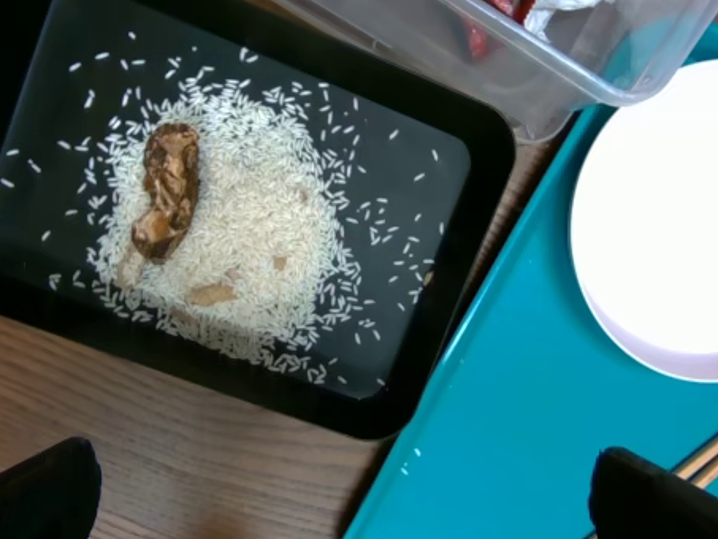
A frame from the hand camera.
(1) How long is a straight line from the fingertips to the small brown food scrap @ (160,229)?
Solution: I'd put it at 21 cm.
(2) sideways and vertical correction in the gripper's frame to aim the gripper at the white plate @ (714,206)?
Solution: In the tool frame, pointing the fingers straight at the white plate @ (714,206) calls for a shift of 22 cm to the right and 2 cm down.
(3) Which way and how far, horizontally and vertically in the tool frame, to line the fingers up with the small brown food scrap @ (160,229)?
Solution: Shift 10 cm to the left and 2 cm down.
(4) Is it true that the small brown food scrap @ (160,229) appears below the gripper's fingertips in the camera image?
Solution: No.
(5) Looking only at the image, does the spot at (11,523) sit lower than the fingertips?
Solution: Yes.
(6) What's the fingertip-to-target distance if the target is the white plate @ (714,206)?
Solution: It's 32 cm.
